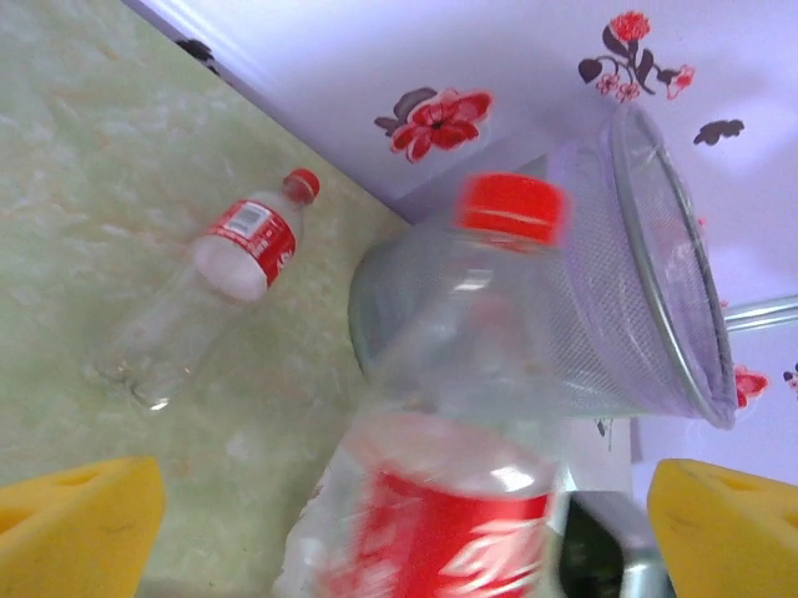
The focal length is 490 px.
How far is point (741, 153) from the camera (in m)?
0.505
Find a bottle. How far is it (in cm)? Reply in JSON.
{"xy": [151, 354], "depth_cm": 33.3}
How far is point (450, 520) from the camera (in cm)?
12.2
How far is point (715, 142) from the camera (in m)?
0.494
